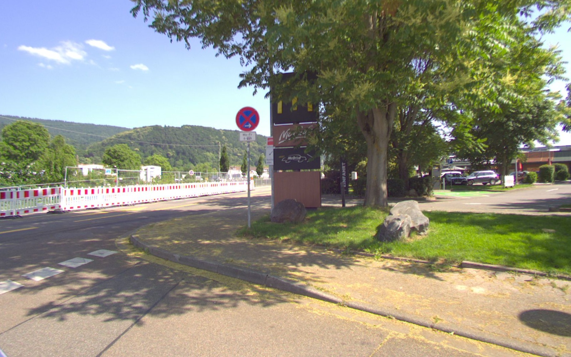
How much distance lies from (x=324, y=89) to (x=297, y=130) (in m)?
2.18

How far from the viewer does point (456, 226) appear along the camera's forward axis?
7.36 metres

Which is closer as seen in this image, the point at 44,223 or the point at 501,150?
the point at 44,223

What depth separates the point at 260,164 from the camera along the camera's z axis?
6443 cm

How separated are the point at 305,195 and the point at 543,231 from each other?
589 centimetres

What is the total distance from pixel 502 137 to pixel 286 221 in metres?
30.3

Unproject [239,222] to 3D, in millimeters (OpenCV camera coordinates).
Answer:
(-1290, 1201, 9924)

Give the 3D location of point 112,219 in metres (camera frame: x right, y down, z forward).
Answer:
(-6.25, 1.44, 12.53)

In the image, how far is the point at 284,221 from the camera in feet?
28.9

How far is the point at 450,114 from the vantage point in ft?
75.5

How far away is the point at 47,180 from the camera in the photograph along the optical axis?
108ft

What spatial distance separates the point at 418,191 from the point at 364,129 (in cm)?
1211

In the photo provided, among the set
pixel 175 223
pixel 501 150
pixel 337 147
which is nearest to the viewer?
pixel 337 147

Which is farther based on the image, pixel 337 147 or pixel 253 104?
pixel 337 147

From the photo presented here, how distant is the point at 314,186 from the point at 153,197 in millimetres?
14293

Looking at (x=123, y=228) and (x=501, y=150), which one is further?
(x=501, y=150)

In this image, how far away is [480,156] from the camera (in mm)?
33812

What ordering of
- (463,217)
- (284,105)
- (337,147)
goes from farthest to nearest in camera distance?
(284,105)
(337,147)
(463,217)

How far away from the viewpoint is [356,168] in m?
34.5

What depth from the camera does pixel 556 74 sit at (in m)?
10.8

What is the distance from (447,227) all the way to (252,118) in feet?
15.7

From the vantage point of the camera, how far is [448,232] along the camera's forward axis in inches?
269

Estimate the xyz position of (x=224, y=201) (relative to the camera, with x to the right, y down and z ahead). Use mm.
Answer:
(-3921, 1433, 22635)
